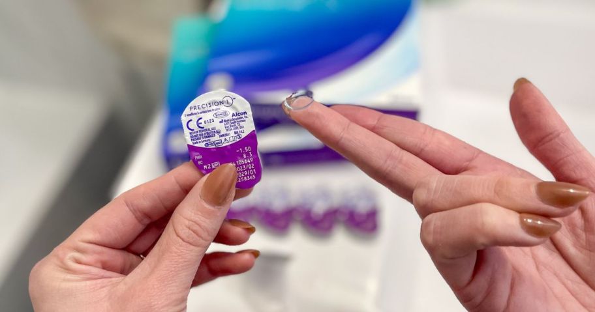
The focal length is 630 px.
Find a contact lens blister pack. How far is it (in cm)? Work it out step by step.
Pixel: (223, 135)
Edges: (198, 96), (253, 185)
Apparent size = sqrt((253 - 198)**2 + (185 - 96)**2) = 105 px
Physical size ~ 4.3 cm
Distance = focal length * physical size / apparent size = 630 * 4.3 / 105 = 25.8 cm
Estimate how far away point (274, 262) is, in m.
0.368
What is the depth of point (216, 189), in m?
0.242
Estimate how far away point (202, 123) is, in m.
0.259
